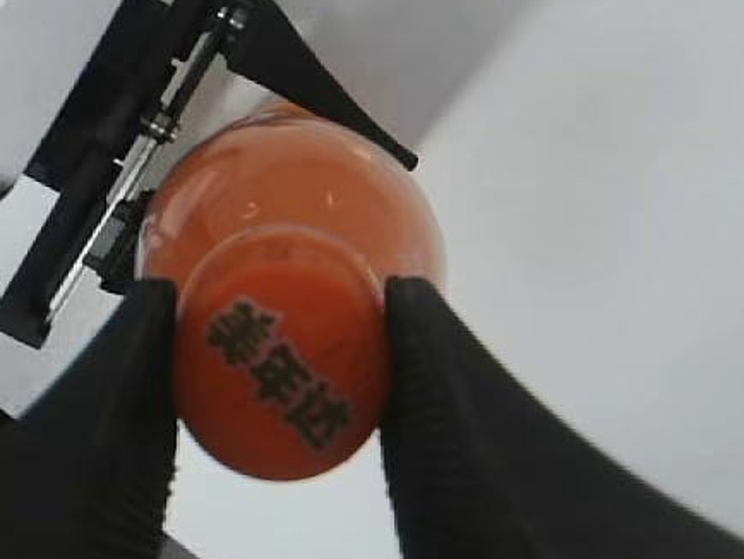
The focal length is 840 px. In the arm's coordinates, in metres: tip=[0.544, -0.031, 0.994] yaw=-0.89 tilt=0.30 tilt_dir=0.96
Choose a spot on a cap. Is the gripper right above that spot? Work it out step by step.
Cap: pixel (285, 345)
Spot straight below the gripper: (283, 343)
Gap right in the picture: about 0.002 m
Gap up in the picture: about 0.005 m
Picture right, in the arm's axes = (cos(yaw), sin(yaw)) = (cos(-0.89), sin(-0.89)) = (0.629, -0.777)
Picture up, in the arm's axes = (-sin(yaw), cos(yaw)) = (0.777, 0.629)
Move = gap right * picture right + gap up * picture up = 0.002 * (0.629, -0.777) + 0.005 * (0.777, 0.629) = (0.005, 0.002) m
Target = tip + move = (0.544, -0.031) + (0.005, 0.002) = (0.549, -0.029) m
Length of the move = sqrt(0.005^2 + 0.002^2) = 0.005 m
Lined up (within 0.02 m)? 0.005 < 0.02, so yes
